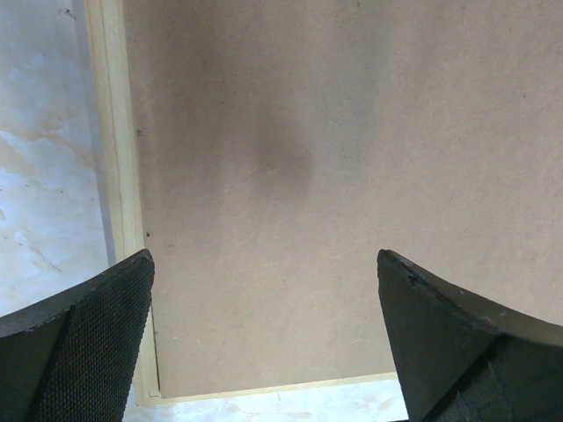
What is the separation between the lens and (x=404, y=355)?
4.76 inches

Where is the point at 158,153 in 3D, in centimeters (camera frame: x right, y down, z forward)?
(-5.7, -2.7, 17.3)

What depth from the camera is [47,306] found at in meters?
0.088

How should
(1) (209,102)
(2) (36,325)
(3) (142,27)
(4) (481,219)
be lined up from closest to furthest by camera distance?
(2) (36,325)
(3) (142,27)
(1) (209,102)
(4) (481,219)

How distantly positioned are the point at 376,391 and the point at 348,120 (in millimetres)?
239

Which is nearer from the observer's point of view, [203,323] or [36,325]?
[36,325]

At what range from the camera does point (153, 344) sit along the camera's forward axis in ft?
0.736

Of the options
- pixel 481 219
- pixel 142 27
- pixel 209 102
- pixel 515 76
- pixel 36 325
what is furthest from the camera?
pixel 481 219

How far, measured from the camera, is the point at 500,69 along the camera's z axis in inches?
7.22

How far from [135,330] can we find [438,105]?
168 millimetres

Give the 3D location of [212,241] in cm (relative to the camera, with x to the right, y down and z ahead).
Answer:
(-3.7, 1.6, 20.1)

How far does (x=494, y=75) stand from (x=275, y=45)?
0.108 m

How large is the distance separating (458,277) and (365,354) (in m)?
0.084

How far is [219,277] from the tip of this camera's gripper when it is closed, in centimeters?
7.2

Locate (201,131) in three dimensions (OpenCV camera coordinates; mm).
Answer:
(-36, -36, 172)

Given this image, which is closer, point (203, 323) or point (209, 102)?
point (209, 102)

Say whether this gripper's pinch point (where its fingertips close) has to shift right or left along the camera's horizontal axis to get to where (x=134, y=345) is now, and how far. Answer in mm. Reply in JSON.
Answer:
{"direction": "left", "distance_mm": 43}

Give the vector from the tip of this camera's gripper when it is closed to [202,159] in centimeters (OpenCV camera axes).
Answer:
(-3.1, -4.4, 3.0)

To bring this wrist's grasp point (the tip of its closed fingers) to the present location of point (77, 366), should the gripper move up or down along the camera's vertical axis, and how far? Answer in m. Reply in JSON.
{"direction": "down", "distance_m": 0.017}

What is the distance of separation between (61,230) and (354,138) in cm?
15.2

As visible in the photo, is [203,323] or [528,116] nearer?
[528,116]

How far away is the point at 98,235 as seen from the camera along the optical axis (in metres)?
0.189

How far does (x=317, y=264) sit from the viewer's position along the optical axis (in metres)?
0.221

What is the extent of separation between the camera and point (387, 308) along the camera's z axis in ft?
0.446

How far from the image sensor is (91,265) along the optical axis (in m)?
0.197

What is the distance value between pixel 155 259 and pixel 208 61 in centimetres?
10.5

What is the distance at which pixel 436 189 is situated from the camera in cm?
21.2
